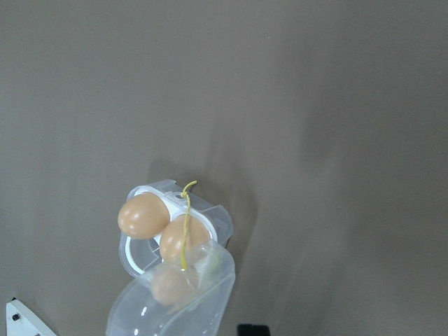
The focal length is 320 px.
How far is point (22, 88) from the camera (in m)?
0.431
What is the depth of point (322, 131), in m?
0.240
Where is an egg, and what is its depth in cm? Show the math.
Location: (143, 216)
Edge pixels: (120, 228), (165, 206)
Size in the image = √((165 − 120)² + (228 − 206)²) = 50 px
Real size ≈ 4.4 cm
Distance = focal length × real size ÷ size in the image = 320 × 4.4 ÷ 50 = 28.2 cm
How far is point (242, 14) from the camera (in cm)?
25.4
